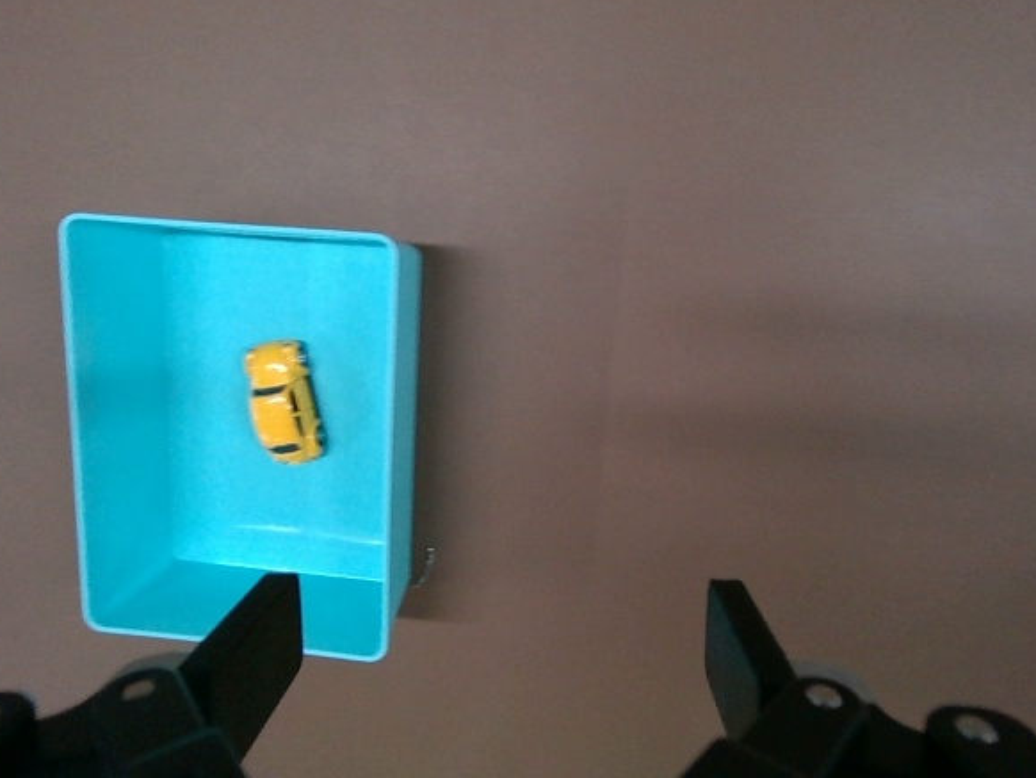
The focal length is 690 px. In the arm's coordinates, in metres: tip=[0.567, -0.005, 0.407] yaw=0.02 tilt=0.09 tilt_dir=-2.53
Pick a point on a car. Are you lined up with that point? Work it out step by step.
Car: pixel (283, 405)
Where the gripper would land: (572, 365)
Gap right in the image ~ -0.233 m
Gap up in the image ~ -0.024 m
Image right, in the arm's axes = (cos(yaw), sin(yaw)) = (cos(0.02), sin(0.02)) = (1.000, 0.020)
Image up, in the arm's axes = (-sin(yaw), cos(yaw)) = (-0.020, 1.000)
Move = gap right * image right + gap up * image up = -0.233 * (1.000, 0.020) + (-0.024) * (-0.020, 1.000) = (-0.233, -0.029) m
Goal = tip + move = (0.567, -0.005) + (-0.233, -0.029) = (0.334, -0.034) m
Length of the move = sqrt((-0.233)**2 + (-0.029)**2) = 0.235 m
Lined up (within 0.02 m)? 0.235 >= 0.02, so no
